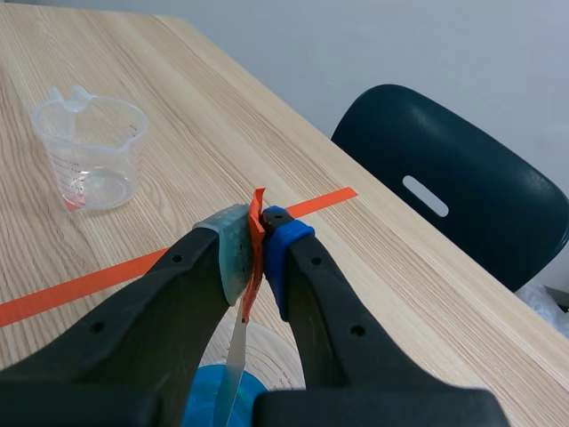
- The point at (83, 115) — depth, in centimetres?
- Approx. 35.7 cm.
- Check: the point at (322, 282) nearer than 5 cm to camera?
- Nope.
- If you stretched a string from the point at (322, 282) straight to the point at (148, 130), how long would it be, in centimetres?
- Approx. 45.4 cm.
